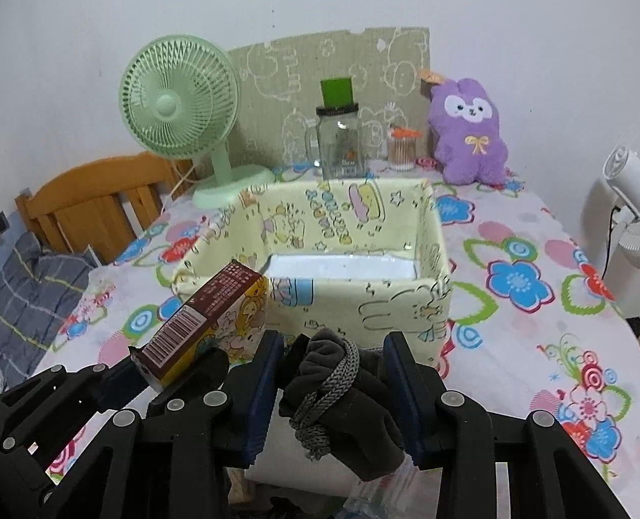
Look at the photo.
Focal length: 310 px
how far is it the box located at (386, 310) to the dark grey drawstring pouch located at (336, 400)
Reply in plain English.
Best guess: 9.5 cm.
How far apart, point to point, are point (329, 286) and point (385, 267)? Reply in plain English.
Around 15.0 cm.
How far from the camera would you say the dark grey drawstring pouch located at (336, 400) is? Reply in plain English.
9.5 cm or so.
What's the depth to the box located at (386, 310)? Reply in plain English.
The camera is 18.2 cm from the box located at (386, 310).
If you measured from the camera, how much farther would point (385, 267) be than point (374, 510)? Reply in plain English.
17.5 cm behind.
